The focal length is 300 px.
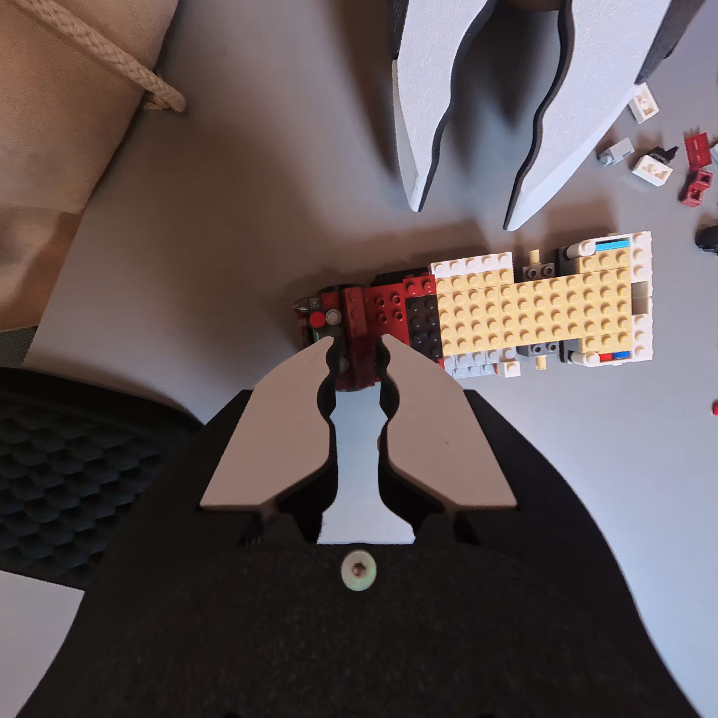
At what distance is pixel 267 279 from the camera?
0.582 feet

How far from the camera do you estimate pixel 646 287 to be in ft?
0.496

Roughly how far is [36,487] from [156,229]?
169 mm

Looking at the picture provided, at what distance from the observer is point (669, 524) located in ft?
0.612

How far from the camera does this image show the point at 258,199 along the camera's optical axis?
0.171 m

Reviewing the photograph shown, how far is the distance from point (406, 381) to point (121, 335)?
0.605 feet

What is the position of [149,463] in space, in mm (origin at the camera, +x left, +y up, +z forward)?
(121, -60, 174)

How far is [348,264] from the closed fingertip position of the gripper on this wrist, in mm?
56

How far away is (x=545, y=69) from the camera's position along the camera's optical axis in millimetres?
156

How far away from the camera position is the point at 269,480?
6.8cm

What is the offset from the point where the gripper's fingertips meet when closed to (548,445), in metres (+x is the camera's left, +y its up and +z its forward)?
(-0.116, -0.061, 0.039)

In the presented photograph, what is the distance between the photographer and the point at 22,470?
0.179 metres

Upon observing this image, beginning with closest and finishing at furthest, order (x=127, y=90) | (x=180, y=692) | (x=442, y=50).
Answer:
(x=180, y=692) < (x=442, y=50) < (x=127, y=90)

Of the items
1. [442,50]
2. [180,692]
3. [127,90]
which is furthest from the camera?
[127,90]

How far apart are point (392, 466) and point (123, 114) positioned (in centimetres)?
22.3

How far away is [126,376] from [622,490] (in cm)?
31.5

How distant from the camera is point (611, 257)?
0.490 feet

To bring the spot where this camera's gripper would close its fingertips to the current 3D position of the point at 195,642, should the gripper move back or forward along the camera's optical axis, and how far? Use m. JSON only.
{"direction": "back", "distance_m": 0.102}

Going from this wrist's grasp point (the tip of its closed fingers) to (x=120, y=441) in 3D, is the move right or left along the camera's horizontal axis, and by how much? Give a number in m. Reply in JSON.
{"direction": "left", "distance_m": 0.137}

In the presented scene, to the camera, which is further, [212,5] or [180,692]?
[212,5]

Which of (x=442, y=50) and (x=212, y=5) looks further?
(x=212, y=5)

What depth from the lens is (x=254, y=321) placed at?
7.13 inches

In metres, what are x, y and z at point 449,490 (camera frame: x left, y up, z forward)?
(-0.020, -0.029, 0.066)

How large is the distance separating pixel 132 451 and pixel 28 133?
158mm

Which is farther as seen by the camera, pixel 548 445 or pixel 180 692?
pixel 548 445

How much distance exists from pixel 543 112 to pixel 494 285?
69 millimetres

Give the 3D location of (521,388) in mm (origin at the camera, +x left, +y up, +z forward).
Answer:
(-97, -18, 179)
